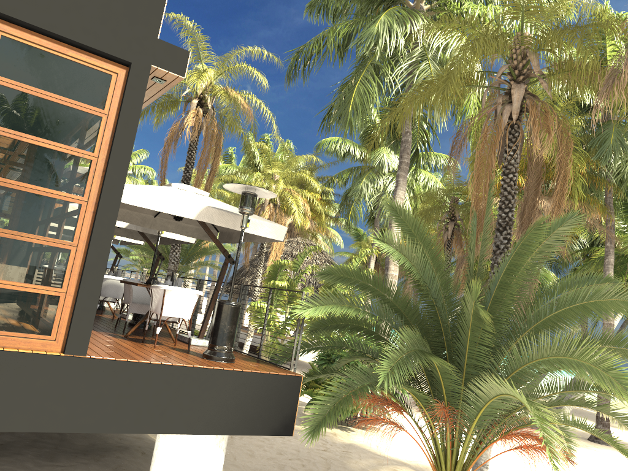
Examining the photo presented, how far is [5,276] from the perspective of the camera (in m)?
4.92

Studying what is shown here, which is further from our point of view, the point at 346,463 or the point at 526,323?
the point at 346,463

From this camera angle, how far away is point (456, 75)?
8.57 meters

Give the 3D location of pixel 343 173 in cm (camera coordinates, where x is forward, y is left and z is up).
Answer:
(3290, -176, 314)

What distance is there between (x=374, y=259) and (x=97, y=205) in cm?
2728

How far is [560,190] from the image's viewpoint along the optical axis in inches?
367

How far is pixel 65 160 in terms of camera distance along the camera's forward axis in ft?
17.2

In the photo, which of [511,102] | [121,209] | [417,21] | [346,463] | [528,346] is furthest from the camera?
[417,21]

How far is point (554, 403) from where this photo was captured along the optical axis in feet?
24.2

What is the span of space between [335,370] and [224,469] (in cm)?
225

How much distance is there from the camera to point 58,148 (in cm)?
519

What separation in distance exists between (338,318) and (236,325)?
2520mm

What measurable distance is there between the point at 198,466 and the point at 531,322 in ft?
14.4

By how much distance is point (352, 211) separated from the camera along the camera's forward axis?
31.6 meters

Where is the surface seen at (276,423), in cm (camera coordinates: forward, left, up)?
(631, 44, -230)

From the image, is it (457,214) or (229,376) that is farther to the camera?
(457,214)

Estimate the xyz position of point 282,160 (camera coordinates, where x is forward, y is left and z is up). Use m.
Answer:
(42.72, 2.48, 5.09)

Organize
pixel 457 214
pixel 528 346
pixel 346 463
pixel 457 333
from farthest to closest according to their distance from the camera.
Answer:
pixel 457 214 > pixel 346 463 > pixel 457 333 > pixel 528 346

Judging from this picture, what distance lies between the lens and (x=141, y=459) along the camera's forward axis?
7746mm

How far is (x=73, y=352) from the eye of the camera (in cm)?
512

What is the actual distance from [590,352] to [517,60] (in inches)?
257

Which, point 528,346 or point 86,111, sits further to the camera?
point 528,346

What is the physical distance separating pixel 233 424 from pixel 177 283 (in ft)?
8.43
